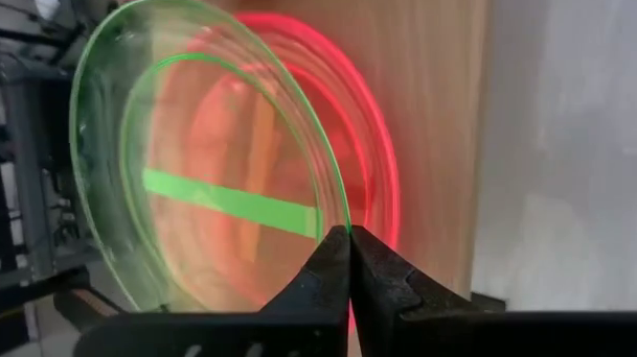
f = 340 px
I want to know how far the spot at pixel (33, 266) is from the camera.
Answer:
Maybe 198.5cm.
Report the point-to-point distance between the spot at pixel (334, 228) and the spot at pixel (306, 285).
Answer:
Close to 3.5cm.
Work out how far the spot at pixel (344, 269) is from the camera's viewpoint.
Answer:
Maybe 7.3cm.
Nearer to camera: the spot at pixel (306, 285), or the spot at pixel (523, 276)?
Answer:
Looks like the spot at pixel (306, 285).
